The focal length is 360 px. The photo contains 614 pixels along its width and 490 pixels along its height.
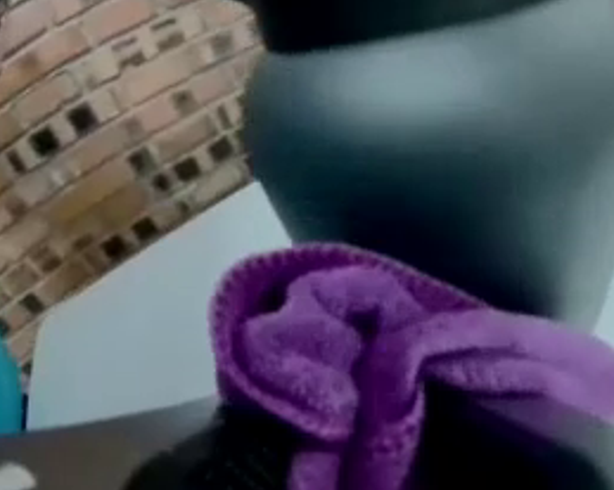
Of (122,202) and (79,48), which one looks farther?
(122,202)

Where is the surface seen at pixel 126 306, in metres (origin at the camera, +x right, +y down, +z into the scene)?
(-0.171, 0.060, 0.332)

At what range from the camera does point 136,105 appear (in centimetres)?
58.9

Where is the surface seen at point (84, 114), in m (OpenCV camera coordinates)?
(-0.391, -0.212, 0.559)

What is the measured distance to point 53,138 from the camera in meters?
0.555

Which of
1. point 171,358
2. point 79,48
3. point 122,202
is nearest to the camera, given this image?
point 171,358

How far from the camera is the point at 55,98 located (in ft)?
1.725

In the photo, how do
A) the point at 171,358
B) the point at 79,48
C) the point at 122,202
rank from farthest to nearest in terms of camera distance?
the point at 122,202, the point at 79,48, the point at 171,358

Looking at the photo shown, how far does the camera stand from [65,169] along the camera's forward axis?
58.8 centimetres

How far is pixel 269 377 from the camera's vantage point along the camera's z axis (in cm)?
8.5

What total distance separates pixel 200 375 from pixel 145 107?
52.8cm

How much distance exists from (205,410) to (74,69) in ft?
2.154

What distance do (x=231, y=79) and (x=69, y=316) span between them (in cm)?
48.4

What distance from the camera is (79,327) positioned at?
33.6 centimetres

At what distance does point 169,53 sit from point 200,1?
105 millimetres

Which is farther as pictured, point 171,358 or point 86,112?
point 86,112

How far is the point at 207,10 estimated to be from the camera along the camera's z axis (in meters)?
0.551

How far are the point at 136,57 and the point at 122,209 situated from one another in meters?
0.279

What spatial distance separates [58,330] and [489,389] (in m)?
0.410

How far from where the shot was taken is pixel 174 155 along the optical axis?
660 mm

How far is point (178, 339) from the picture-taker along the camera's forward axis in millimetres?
277

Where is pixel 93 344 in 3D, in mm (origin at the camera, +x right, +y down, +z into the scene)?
(-196, 92, 311)

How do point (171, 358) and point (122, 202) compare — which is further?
point (122, 202)
